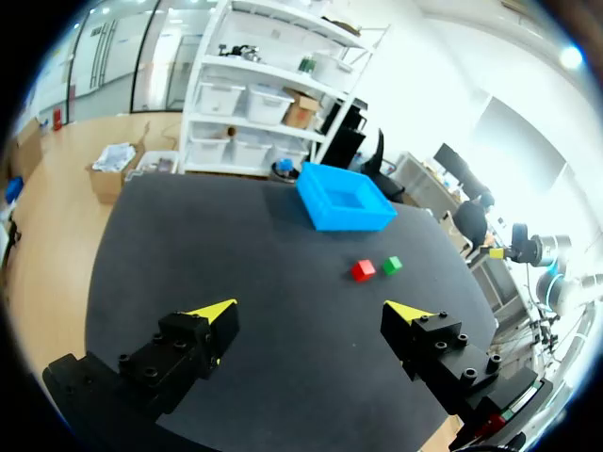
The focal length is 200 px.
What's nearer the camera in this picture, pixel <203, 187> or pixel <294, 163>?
Pixel <203, 187> is closest.
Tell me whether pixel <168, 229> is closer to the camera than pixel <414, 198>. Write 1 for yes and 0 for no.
1
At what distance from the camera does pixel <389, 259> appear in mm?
The camera is 421 millimetres from pixel <389, 259>.
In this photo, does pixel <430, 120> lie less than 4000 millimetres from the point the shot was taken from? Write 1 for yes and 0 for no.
1
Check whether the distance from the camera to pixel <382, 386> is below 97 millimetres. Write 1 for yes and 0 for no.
0
